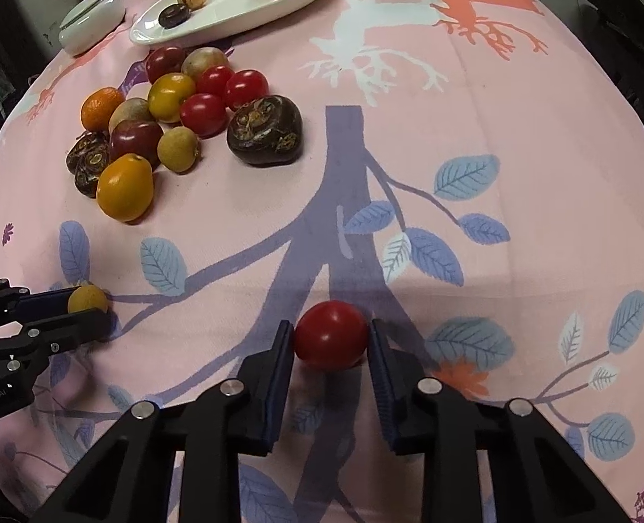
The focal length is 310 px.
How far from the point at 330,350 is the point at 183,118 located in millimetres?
173

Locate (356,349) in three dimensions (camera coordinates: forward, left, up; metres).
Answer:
(0.113, -0.013, -0.034)

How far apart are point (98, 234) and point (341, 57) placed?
0.737ft

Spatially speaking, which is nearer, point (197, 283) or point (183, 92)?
point (197, 283)

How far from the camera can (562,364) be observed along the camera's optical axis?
109 mm

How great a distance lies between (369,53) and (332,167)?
0.119 m

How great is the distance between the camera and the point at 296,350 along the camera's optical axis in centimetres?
11.7

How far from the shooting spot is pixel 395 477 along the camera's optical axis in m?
0.107

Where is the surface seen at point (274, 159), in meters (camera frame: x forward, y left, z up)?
(0.165, 0.027, 0.057)

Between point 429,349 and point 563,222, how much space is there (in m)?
0.107

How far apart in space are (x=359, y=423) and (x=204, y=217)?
0.135 meters

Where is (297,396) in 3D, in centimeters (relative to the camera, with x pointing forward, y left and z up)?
(12.6, 1.1, -5.9)

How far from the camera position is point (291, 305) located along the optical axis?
143 millimetres

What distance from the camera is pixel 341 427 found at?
4.68 inches

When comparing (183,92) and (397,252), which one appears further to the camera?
(183,92)

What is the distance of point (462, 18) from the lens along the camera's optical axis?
201mm

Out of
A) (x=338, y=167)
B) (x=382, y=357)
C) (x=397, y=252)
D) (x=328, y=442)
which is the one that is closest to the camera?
(x=382, y=357)

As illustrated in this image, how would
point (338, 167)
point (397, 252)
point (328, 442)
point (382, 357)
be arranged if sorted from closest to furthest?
point (382, 357) < point (328, 442) < point (397, 252) < point (338, 167)

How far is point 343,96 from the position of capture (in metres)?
0.186

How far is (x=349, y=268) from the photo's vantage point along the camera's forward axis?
0.480ft

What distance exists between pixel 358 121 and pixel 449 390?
16.1 centimetres

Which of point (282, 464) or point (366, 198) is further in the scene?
point (366, 198)

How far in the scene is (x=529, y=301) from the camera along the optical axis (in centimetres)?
12.5
